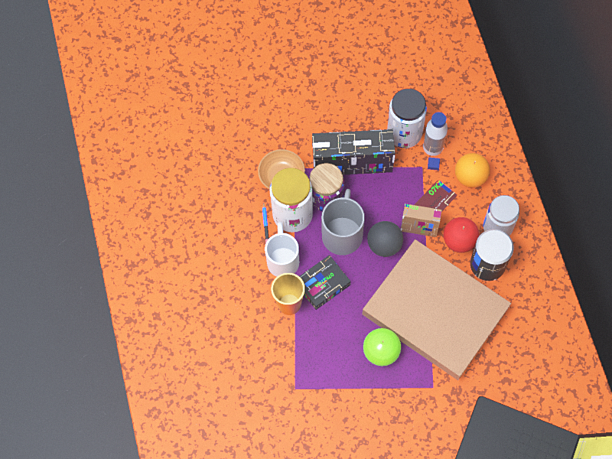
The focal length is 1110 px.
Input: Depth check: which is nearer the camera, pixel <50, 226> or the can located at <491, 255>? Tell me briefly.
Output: Going with the can located at <491, 255>.
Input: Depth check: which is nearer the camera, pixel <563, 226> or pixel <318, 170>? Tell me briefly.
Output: Going with pixel <318, 170>.
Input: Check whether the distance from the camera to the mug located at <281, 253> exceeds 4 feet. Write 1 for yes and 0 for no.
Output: 1
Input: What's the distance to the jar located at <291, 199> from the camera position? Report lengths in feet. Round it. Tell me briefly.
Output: About 7 feet.
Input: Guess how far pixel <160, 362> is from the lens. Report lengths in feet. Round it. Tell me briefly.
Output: About 7 feet.
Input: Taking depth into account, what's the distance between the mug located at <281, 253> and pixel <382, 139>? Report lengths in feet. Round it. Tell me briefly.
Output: approx 1 foot
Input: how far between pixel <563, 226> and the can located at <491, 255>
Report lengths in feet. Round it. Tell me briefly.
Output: 2 feet
